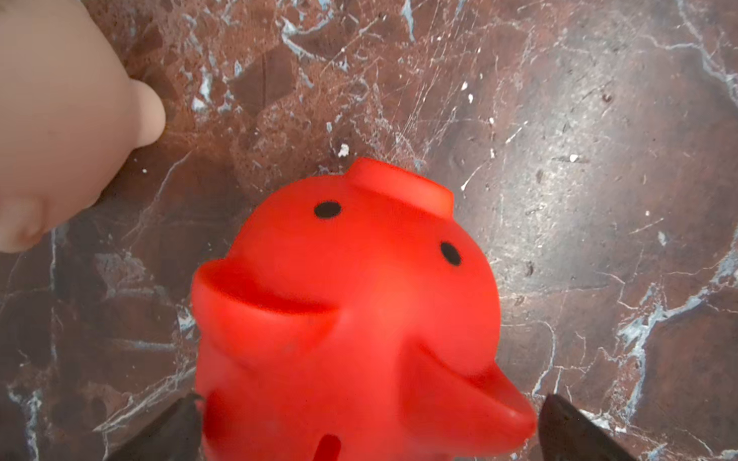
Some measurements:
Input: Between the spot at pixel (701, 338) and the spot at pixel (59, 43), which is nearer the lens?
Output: the spot at pixel (59, 43)
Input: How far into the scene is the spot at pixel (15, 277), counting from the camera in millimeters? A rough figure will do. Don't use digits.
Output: one hundred eighty-three millimetres
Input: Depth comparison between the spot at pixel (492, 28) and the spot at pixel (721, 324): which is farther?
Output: the spot at pixel (721, 324)
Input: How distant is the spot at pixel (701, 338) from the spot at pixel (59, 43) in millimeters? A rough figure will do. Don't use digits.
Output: three hundred sixteen millimetres
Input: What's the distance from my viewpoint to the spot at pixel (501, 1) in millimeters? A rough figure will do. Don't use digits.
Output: one hundred fifty-three millimetres
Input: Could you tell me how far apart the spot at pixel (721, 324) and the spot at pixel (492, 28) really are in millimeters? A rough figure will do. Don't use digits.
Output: one hundred ninety-seven millimetres
